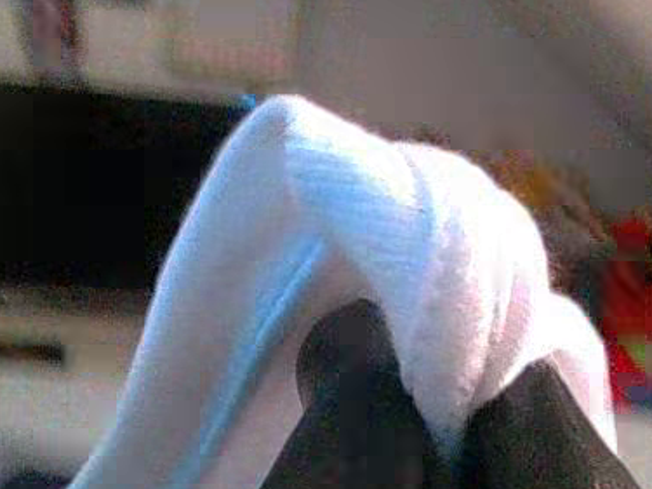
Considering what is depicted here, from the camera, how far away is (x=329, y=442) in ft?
0.206

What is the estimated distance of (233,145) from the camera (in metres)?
0.087

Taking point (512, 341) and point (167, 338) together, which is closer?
point (512, 341)

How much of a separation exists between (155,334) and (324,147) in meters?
0.038

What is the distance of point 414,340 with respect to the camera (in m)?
0.066

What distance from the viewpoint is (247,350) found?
9.3 cm

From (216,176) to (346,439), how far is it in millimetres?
40

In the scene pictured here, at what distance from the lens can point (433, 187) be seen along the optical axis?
70mm

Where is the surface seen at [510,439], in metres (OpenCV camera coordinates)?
(0.017, 0.018, 0.063)

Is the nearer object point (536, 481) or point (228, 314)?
point (536, 481)

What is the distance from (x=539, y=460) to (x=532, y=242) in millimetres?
22

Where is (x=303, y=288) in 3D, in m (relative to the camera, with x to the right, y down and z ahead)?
(-0.003, 0.006, 0.089)

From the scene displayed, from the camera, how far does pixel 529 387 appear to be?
0.067 metres

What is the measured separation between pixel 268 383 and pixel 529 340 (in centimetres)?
3.9

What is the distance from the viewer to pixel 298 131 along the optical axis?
0.249ft

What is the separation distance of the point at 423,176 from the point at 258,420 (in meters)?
0.043

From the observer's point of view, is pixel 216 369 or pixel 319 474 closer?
pixel 319 474

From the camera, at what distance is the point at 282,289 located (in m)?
0.090

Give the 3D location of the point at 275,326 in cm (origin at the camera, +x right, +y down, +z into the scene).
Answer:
(-0.6, 1.1, 9.2)

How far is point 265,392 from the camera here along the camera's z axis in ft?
0.309
